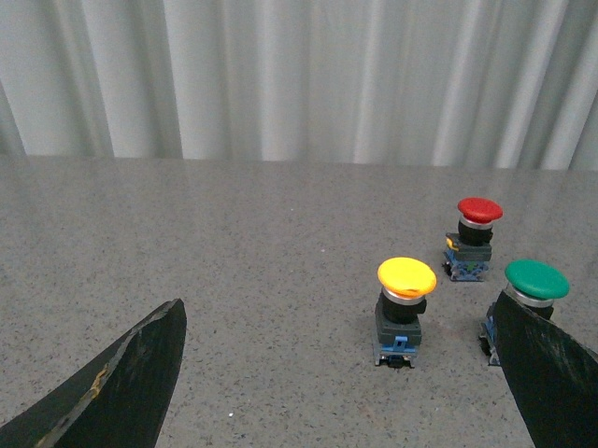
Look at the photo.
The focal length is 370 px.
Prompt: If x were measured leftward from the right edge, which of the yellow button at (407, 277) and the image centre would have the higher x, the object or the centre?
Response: the centre

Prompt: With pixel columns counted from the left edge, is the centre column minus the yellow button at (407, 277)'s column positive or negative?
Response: negative

